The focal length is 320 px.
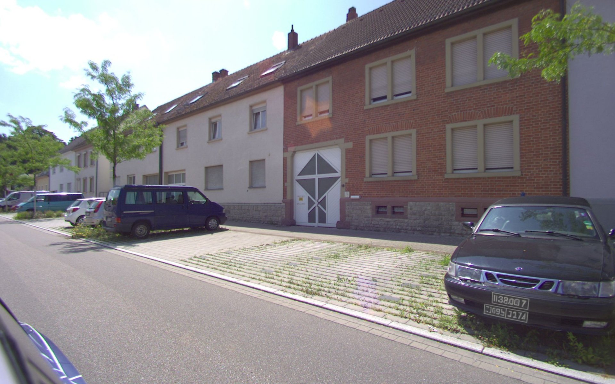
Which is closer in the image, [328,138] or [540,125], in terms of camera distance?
[540,125]

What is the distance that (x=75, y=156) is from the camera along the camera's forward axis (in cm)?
4037

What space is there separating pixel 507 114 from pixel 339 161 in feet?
21.1

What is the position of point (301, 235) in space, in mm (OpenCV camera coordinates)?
(-43, 1591, 11719)

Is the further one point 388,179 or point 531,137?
point 388,179

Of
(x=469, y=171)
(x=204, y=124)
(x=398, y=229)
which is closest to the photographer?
(x=469, y=171)

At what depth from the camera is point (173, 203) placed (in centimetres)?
1357

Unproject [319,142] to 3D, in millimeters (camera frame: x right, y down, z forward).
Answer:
(772, -2153, 14671)

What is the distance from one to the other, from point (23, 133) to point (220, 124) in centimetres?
1565

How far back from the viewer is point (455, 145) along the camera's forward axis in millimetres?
10926

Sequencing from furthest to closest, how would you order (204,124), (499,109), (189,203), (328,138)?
1. (204,124)
2. (328,138)
3. (189,203)
4. (499,109)

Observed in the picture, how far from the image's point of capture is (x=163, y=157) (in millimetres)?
24661

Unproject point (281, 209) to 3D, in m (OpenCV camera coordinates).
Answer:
(-1.10, 0.89, 16.14)

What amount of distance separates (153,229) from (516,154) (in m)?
12.5

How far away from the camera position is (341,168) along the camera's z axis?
1384cm

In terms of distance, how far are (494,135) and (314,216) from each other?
9.47 m

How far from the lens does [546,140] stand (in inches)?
361

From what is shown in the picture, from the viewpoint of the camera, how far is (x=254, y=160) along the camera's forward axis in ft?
58.1

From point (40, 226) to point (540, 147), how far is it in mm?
23243

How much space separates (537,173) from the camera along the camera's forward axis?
931 centimetres

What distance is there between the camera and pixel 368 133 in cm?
1296

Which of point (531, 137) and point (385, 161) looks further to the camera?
point (385, 161)

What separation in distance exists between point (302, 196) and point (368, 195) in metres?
3.76
